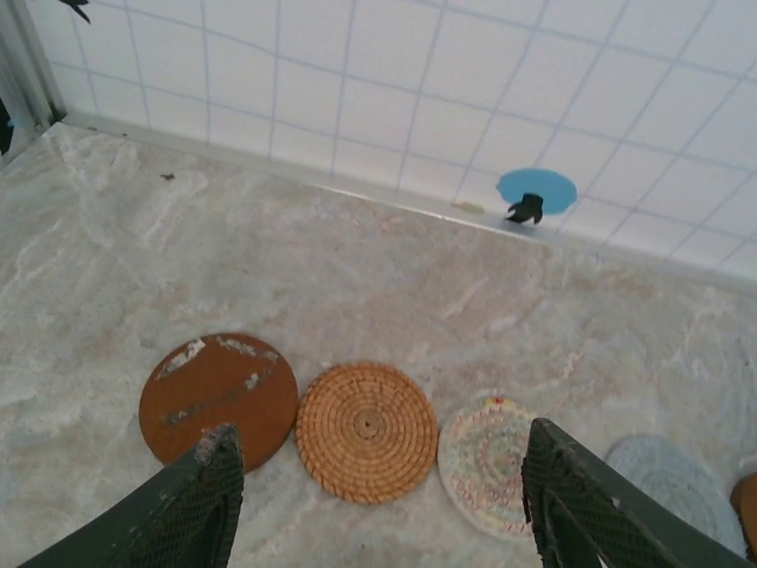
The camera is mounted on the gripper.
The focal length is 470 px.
Q1. in the image, relative to the woven coaster @ [485, 437], is the rattan coaster @ [367, 431] left or right?
A1. Left.

Q2. Do the gripper's fingertips sit more than 5.7 inches away from the brown disc coaster @ [225, 378], measured in a straight line? Reply YES or NO.
A2. YES.

